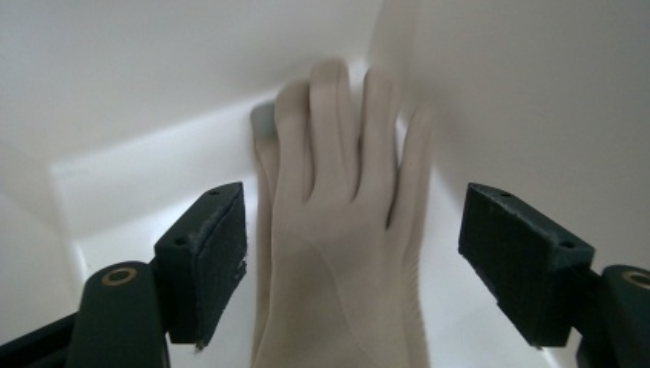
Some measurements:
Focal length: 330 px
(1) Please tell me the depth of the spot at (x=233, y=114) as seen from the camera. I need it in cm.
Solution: I'd say 22 cm.
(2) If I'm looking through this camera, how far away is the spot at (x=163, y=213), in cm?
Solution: It's roughly 19 cm from the lens.
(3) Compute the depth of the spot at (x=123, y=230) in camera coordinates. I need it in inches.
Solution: I'd say 7 in.
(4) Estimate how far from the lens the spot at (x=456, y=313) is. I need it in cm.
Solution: I'd say 19 cm.
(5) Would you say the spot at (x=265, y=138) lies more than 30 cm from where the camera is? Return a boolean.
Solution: False
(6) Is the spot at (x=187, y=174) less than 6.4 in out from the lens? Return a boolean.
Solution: False
